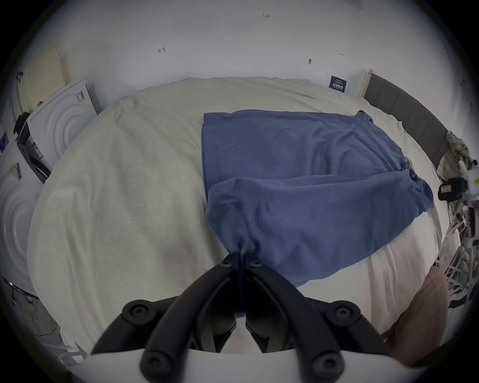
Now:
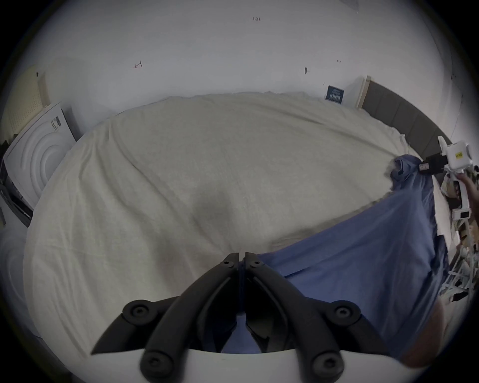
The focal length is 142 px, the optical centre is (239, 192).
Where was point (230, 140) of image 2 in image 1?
[242, 100]
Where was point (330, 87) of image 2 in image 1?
[333, 77]
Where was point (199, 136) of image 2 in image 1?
[218, 98]
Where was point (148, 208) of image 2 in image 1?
[183, 127]
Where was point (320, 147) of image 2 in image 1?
[309, 109]
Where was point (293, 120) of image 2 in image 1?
[291, 94]
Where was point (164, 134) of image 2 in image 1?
[190, 97]
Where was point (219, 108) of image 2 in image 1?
[233, 85]
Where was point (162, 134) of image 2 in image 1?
[189, 97]
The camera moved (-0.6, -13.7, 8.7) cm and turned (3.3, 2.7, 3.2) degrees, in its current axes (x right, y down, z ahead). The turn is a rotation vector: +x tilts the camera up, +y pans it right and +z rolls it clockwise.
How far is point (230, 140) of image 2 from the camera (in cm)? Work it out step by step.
Match in image 1: (242, 100)
Lens distortion: too large to triangulate
Depth ≈ 28.9 cm
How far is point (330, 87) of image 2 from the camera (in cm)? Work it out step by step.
Match in image 1: (333, 77)
Lens distortion: too large to triangulate
Depth ≈ 70.0 cm
